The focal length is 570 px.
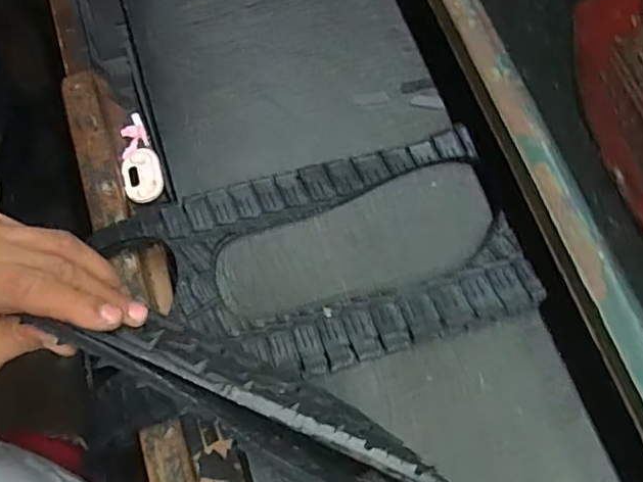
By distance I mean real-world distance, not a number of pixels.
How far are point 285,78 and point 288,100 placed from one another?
28 mm

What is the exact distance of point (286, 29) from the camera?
617mm

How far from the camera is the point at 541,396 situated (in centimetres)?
50.2

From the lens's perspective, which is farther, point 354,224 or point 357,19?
point 357,19

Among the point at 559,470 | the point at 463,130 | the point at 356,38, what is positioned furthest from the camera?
the point at 356,38

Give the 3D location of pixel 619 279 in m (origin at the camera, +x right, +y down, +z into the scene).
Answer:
(0.229, 0.030, 0.439)

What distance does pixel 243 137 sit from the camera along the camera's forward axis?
571 mm

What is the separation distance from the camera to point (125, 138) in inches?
24.55

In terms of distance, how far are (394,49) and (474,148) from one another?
15.2cm

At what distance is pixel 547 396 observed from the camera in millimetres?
503

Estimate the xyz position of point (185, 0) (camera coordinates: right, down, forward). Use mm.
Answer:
(-149, -264, 626)

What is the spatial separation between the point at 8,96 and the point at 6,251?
142.3 cm

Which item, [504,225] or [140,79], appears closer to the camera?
[504,225]

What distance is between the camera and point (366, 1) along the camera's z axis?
0.636 m

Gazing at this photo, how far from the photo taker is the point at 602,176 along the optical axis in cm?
42.6

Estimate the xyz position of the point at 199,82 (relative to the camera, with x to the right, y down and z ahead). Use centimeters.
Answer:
(-12.9, -16.8, 60.1)

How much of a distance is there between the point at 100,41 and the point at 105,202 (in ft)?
0.685

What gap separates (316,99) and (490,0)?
0.189 meters

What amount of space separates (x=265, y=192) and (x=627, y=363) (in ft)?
1.075

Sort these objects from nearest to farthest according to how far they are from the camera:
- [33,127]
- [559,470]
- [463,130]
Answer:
[559,470]
[463,130]
[33,127]

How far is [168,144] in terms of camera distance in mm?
577

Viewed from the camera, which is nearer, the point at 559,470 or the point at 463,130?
the point at 559,470

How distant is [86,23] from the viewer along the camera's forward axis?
658 millimetres
